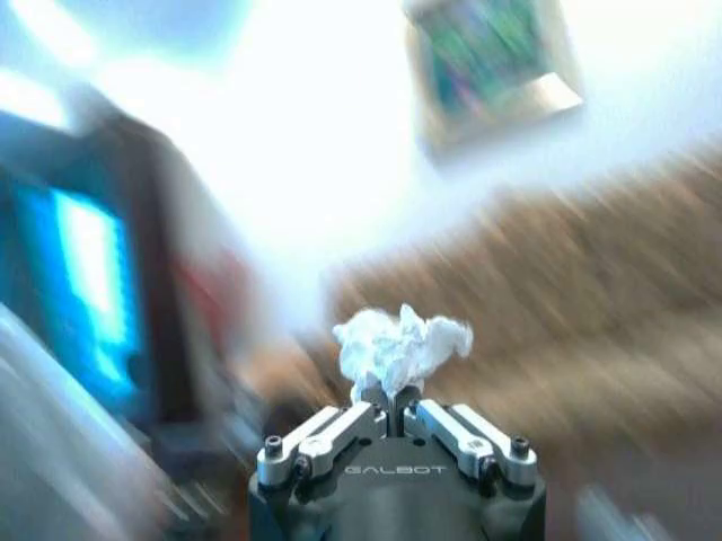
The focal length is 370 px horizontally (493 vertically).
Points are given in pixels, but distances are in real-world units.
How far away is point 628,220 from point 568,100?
0.44 m

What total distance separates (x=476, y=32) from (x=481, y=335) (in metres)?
0.92

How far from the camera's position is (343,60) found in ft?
5.59

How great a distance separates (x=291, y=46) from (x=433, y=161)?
33.27 inches

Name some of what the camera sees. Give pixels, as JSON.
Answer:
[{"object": "crumpled white paper wad", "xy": [401, 347]}]

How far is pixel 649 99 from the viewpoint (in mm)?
1305

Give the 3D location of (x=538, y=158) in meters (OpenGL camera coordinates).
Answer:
(0.687, 0.348, -1.431)

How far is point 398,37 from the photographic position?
1.59 meters

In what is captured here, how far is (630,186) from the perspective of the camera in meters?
1.16

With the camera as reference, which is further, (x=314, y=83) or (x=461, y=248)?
(x=314, y=83)

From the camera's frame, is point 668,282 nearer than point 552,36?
Yes

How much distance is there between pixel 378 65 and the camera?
1636 mm

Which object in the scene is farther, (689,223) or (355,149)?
(355,149)

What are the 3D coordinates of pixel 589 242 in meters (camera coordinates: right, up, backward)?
(0.735, 0.082, -1.185)

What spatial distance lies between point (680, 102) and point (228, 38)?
2.00 m

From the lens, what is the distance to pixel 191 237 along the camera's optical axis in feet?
6.79

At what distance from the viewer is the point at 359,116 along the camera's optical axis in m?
1.68

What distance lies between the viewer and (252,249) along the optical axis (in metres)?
1.93
